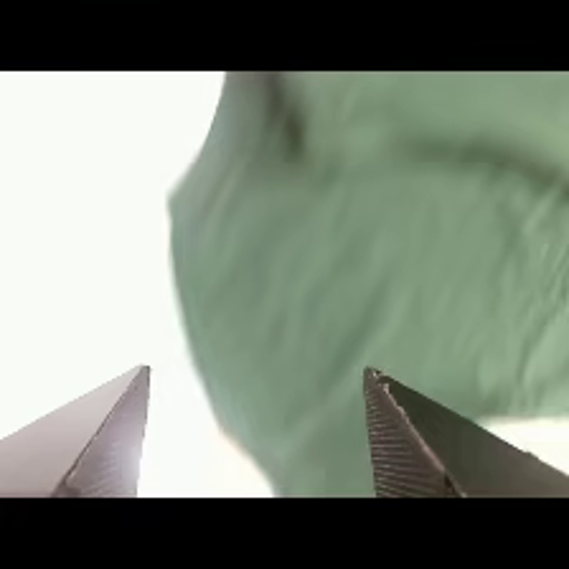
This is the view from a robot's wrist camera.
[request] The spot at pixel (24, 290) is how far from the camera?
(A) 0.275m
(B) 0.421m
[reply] (A)
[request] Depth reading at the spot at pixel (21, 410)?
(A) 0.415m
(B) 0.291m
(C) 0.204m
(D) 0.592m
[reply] (B)
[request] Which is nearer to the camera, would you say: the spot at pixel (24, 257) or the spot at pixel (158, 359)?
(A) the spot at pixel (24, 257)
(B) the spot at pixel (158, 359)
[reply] (A)
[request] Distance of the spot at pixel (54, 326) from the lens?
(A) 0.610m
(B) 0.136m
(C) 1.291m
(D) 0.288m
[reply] (D)
